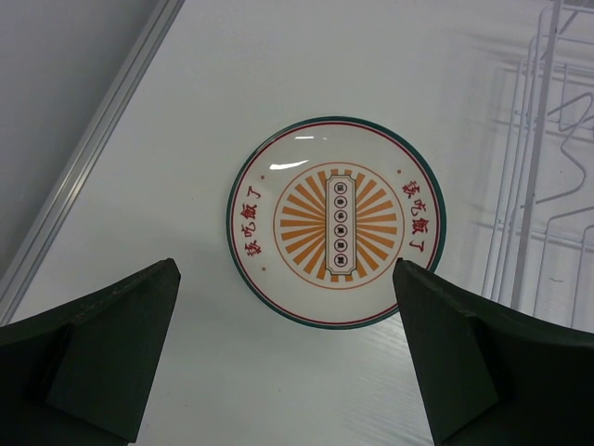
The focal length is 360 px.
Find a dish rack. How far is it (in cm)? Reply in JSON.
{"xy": [539, 273], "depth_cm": 32.9}
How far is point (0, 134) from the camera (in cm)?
38.7
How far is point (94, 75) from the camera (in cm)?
46.5
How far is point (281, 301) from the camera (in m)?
0.33
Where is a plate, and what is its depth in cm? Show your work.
Position in the image: (335, 199)
Edges: (262, 300), (406, 141)
Apparent size = √((406 − 262)² + (300 − 141)²) = 215 px
Actual size ≈ 20.1 cm
Distance from the camera = focal length × actual size ÷ apparent size = 360 × 20.1 ÷ 215 = 33.7 cm
